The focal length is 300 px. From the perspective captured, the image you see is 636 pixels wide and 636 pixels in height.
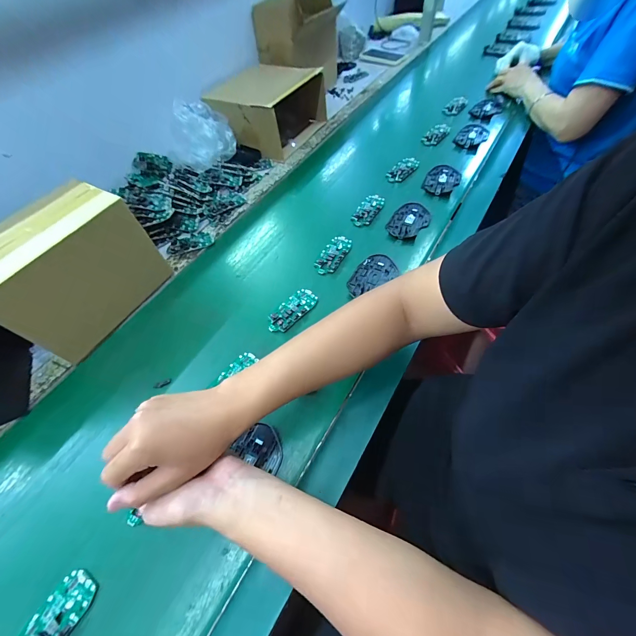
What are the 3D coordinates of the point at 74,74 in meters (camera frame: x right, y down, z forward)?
(-1.099, -1.099, 1.346)

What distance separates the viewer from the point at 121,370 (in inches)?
19.89

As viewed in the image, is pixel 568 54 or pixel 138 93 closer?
pixel 568 54

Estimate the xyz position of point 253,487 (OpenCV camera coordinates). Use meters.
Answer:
(-0.064, 0.168, 0.295)

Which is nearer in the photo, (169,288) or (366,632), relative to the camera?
(366,632)

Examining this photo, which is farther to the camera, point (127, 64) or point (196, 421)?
point (127, 64)

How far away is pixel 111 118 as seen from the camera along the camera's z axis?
4.937ft

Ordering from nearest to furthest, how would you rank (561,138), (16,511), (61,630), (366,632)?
1. (366,632)
2. (61,630)
3. (16,511)
4. (561,138)

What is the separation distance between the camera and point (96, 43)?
1235 millimetres

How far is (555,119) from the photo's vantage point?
2.266 ft

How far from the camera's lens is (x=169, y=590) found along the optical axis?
0.335 metres

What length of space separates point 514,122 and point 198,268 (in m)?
0.894

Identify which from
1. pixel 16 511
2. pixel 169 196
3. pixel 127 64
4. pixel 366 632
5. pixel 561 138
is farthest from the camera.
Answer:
pixel 127 64

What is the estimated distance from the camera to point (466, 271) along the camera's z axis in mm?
283

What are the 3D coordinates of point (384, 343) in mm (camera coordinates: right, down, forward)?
(79, 30, 352)

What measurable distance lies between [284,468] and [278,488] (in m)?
0.095

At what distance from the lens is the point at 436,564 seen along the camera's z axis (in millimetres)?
281

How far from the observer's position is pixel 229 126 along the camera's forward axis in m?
0.735

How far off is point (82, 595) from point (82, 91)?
75.99 inches

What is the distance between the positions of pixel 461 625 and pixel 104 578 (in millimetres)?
376

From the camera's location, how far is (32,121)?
1.501 m

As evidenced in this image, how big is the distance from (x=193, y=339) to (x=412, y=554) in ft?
1.474

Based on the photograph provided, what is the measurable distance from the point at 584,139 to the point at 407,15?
1.026 meters
